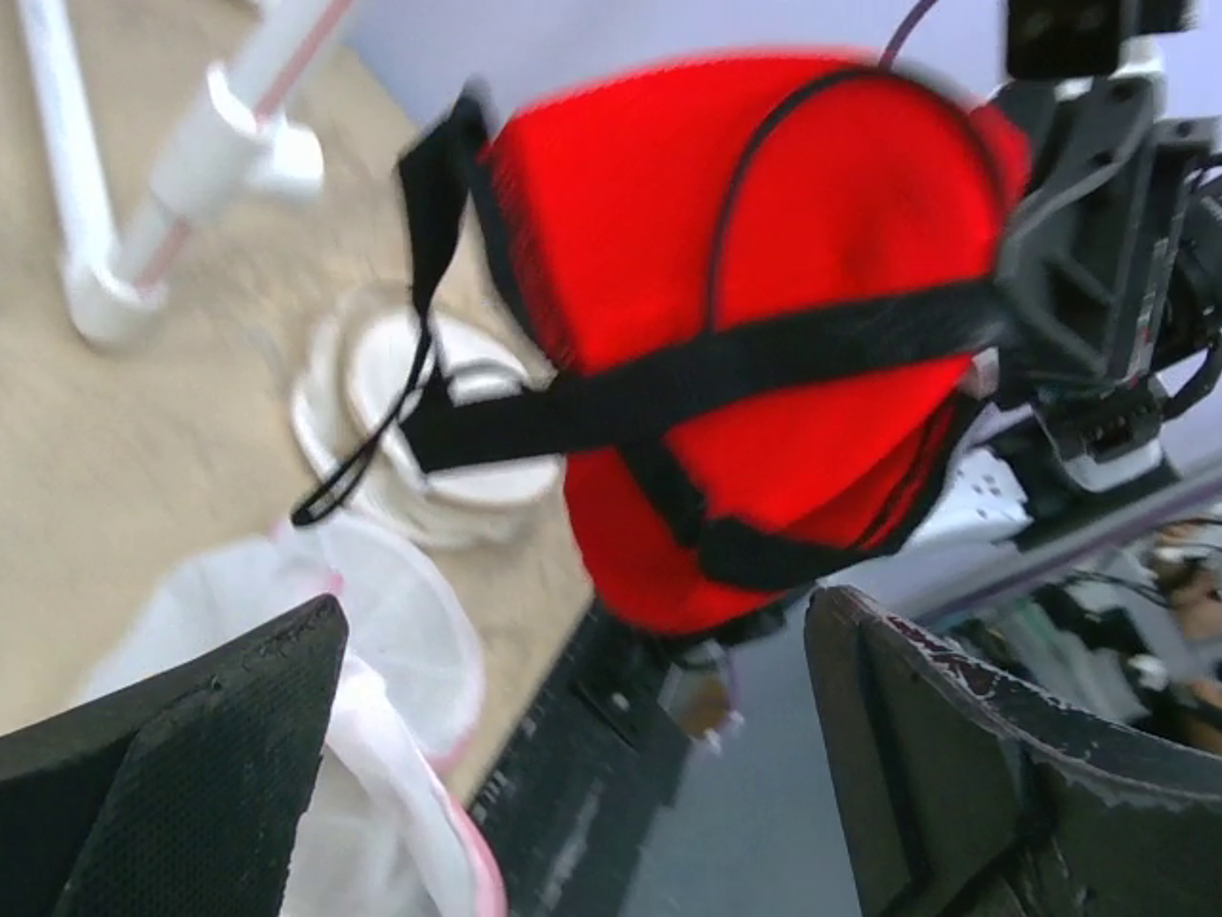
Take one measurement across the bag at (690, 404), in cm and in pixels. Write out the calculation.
Actual size ≈ 14.6 cm
Endpoints: (667, 633), (725, 57)
Size in the image = √((725 − 667)² + (633 − 57)²) = 579 px
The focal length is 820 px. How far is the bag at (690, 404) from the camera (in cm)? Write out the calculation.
Depth = focal length × actual size / size in the image = 820 × 14.6 / 579 = 20.7 cm
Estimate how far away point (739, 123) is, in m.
0.201
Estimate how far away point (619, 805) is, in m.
0.528
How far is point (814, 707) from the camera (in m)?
0.772
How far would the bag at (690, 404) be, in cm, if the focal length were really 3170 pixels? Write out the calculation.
Depth = focal length × actual size / size in the image = 3170 × 14.6 / 579 = 79.9 cm
